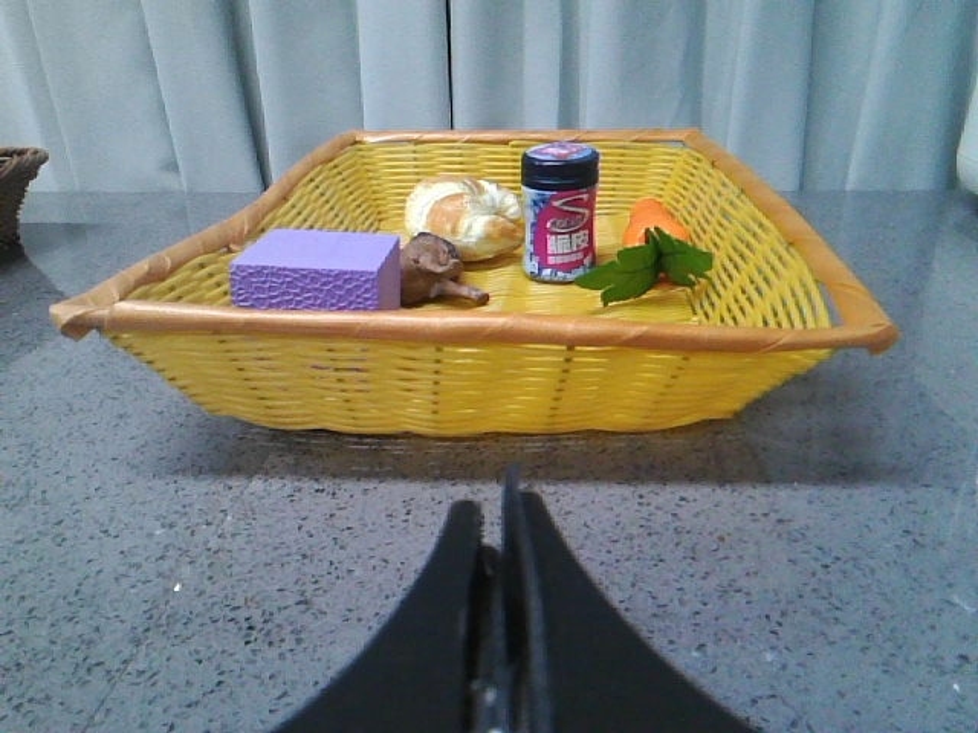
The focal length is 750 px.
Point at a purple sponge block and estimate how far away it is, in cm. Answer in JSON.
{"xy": [297, 268], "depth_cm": 30.2}
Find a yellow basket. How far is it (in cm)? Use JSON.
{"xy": [541, 359], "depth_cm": 25.6}
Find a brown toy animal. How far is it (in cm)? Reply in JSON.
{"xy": [433, 266], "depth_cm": 43.1}
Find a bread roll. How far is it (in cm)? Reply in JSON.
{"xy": [474, 213], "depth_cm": 48.5}
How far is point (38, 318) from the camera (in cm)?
46.4
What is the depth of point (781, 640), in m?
0.216
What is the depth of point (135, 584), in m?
0.244
